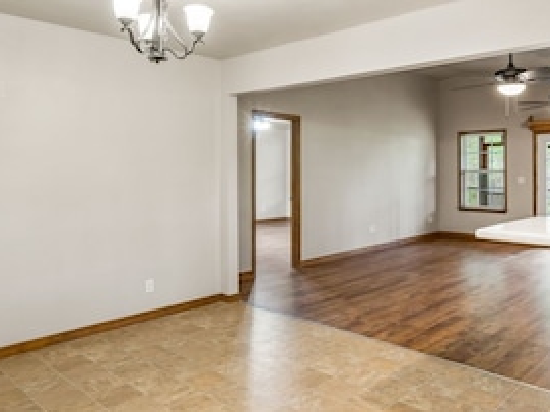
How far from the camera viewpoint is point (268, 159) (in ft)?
42.1

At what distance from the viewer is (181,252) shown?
4.79m

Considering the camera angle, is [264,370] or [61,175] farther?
[61,175]

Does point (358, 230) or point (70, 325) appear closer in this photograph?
point (70, 325)

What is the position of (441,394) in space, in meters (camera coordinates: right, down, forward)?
(1.03, 1.13, 2.92)

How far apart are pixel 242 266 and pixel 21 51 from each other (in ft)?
11.1

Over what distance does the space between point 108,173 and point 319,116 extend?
3.52 metres

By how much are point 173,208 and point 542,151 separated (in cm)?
654

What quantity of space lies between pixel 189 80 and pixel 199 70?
0.17 m

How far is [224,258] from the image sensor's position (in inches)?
202

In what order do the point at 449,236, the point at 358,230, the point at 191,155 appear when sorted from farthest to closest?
the point at 449,236, the point at 358,230, the point at 191,155

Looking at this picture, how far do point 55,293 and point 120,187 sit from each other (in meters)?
0.98

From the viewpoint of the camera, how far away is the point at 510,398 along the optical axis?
2.83 meters

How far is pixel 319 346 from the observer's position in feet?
12.5

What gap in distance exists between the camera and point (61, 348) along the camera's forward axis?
3.99 m

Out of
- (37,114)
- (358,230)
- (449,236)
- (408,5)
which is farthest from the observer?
(449,236)

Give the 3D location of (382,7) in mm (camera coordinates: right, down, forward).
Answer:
(791, -1448, 3303)

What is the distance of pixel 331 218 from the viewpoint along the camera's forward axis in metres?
7.21

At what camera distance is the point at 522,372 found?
3161mm

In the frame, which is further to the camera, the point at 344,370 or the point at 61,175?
the point at 61,175

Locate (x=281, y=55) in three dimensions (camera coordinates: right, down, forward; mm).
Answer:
(82, -1426, 4405)

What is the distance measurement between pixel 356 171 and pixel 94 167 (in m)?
4.39

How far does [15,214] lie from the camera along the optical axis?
382 cm
